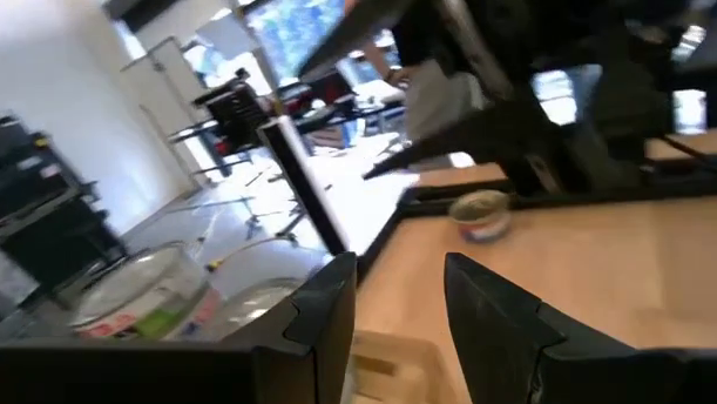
Prompt: Nearer to camera: the spot at pixel (254, 209), or the spot at pixel (105, 330)?
A: the spot at pixel (254, 209) B: the spot at pixel (105, 330)
Response: B

Prompt: how far away is the spot at pixel (105, 330) from the spot at pixel (254, 209)
A: 11.7 feet B: 5.7 feet C: 2.8 feet
Response: A

Prompt: Compared with the spot at pixel (640, 195), is the spot at pixel (216, 78) farther from the camera?
A: No B: Yes
Response: B

Prompt: The spot at pixel (291, 238) is how far from the camera?
A: 5.3 feet B: 29.8 feet C: 16.8 feet D: 9.5 feet
Response: D

Prompt: If you measured from the camera, would the spot at pixel (324, 288) or the spot at pixel (18, 182) be closer?
A: the spot at pixel (18, 182) B: the spot at pixel (324, 288)
Response: B

